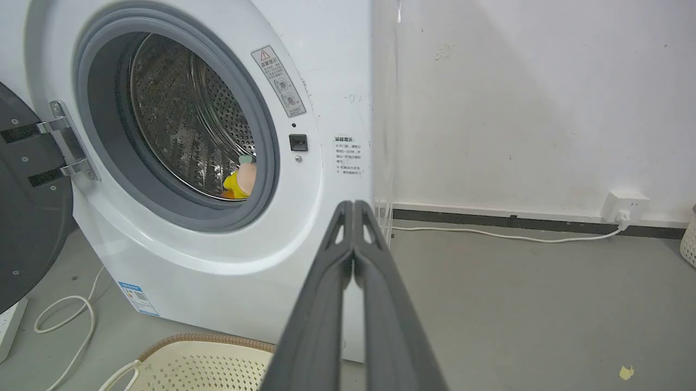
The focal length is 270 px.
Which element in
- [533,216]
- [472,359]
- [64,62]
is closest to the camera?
[64,62]

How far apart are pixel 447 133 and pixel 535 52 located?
0.284 metres

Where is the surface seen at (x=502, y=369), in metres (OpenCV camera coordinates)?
(0.317, 0.363, 0.522)

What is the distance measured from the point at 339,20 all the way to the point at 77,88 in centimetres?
42.1

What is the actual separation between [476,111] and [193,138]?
72.7cm

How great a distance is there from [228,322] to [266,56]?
1.773 feet

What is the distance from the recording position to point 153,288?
575mm

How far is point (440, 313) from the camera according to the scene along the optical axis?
64.1 centimetres

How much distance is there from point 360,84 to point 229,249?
0.370 metres

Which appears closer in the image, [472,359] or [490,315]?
[472,359]

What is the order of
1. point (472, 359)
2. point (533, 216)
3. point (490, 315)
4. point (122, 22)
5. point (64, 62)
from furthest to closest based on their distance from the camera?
point (533, 216)
point (490, 315)
point (472, 359)
point (64, 62)
point (122, 22)

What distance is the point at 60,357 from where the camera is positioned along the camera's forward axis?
591 millimetres

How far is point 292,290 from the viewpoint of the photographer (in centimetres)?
45.6

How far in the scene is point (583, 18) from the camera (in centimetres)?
59.8

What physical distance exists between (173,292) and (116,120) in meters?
0.362

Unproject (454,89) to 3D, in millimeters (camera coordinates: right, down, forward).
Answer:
(301, -282, 731)

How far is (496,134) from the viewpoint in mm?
760

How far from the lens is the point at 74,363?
0.577 m

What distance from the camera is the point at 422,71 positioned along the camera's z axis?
28.68 inches

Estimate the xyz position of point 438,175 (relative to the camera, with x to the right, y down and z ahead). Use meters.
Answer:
(0.298, -0.050, 0.854)

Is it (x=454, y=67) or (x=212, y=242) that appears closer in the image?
(x=212, y=242)

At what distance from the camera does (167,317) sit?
24.95 inches

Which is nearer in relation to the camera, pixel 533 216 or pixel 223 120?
pixel 223 120
